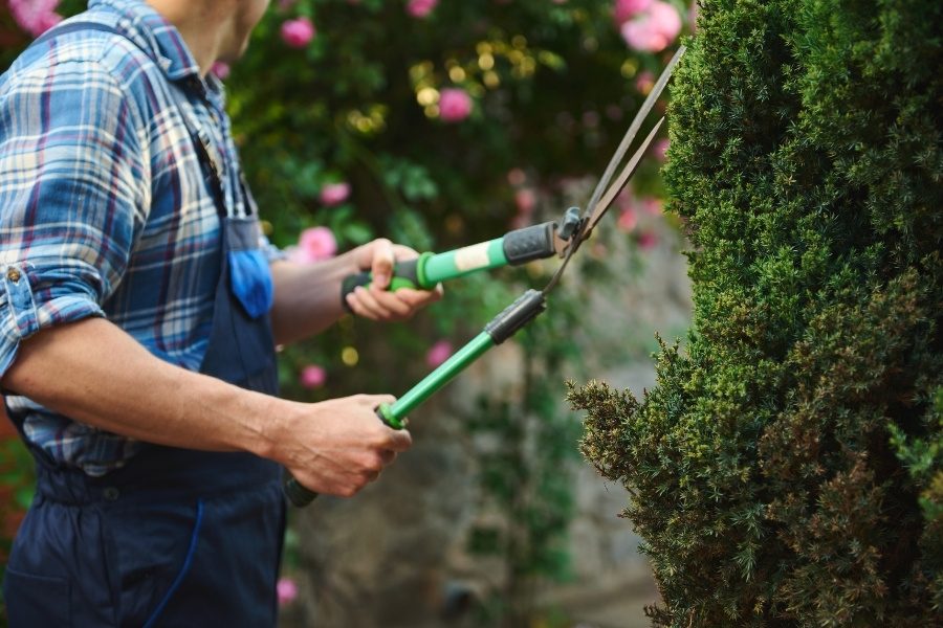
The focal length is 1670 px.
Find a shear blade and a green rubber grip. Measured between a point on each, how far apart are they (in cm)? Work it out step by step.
Shear blade: at (617, 157), depth ≈ 143.9 cm
Green rubber grip: at (309, 495), depth ≈ 151.2 cm
Offset in the image plane ≈ 40.6 cm
Depth offset = 151.2 − 143.9 = 7.3 cm
Straight-line distance = √(offset in the image plane² + depth offset²) = √(40.6² + 7.3²) = 41.3 cm
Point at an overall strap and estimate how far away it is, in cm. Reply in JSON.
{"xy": [178, 103], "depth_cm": 152.7}
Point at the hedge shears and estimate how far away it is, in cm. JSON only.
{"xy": [503, 256], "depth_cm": 150.5}
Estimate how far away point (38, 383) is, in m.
1.41
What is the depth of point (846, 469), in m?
1.23
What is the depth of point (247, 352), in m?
1.60
